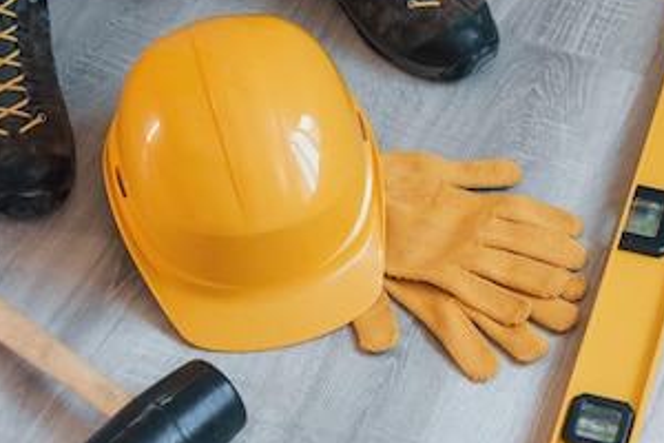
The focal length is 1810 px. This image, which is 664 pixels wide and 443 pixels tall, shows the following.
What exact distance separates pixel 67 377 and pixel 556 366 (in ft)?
1.56

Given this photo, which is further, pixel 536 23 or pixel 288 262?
pixel 536 23

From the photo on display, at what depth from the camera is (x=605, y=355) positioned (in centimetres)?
177

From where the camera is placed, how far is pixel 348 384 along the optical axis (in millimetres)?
1781

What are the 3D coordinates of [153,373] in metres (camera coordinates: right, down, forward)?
(-0.18, 0.15, 1.80)

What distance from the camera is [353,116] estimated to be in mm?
1812

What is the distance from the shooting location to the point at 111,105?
206 cm

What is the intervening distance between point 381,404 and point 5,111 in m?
0.52

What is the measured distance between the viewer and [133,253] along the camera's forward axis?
1856 millimetres

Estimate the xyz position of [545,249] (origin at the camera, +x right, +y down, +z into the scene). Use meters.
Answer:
(0.22, 0.03, 1.86)

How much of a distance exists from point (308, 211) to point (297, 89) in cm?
12

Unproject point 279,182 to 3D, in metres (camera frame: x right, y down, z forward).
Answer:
(-0.05, -0.04, 1.71)

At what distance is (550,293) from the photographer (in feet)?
5.96

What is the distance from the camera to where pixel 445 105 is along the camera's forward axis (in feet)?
6.67

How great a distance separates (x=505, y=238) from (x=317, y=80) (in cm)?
27

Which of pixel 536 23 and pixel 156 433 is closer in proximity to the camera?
pixel 156 433

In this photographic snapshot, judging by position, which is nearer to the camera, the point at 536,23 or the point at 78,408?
the point at 78,408

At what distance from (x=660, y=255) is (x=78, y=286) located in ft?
1.96

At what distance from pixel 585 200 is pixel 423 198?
175 mm

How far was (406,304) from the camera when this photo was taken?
6.02ft

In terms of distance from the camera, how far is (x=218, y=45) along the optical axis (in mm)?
1754
